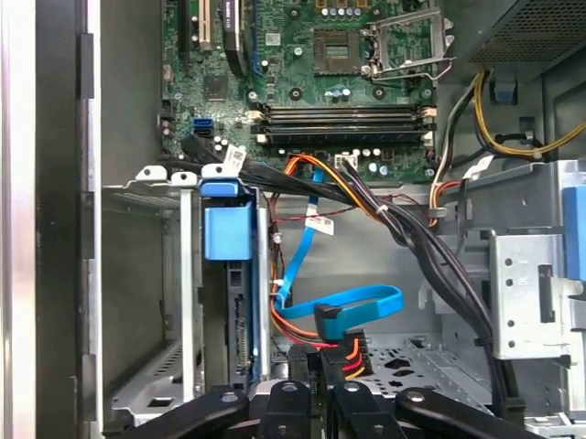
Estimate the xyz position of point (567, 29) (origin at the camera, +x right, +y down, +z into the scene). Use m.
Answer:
(0.195, -0.138, 0.254)

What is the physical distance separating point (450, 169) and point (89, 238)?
296mm

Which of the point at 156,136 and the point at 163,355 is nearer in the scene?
the point at 163,355

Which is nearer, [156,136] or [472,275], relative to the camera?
[156,136]

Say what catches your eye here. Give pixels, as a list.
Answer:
- loose cables [403,229]

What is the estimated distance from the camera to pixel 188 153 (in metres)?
0.30

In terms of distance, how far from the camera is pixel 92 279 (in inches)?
6.67

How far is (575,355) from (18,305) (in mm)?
266

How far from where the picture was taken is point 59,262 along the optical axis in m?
0.16

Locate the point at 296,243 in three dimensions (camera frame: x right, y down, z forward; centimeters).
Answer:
(0.4, 1.7, 33.3)

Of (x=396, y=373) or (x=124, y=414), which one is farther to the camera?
(x=396, y=373)

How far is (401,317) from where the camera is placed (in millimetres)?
339

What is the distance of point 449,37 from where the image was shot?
0.985 feet

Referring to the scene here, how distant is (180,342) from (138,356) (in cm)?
4.6

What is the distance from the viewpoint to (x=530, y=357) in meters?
0.18

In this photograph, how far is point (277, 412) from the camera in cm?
9.7

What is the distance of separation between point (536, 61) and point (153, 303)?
1.233 feet

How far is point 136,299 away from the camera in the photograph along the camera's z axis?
262 millimetres
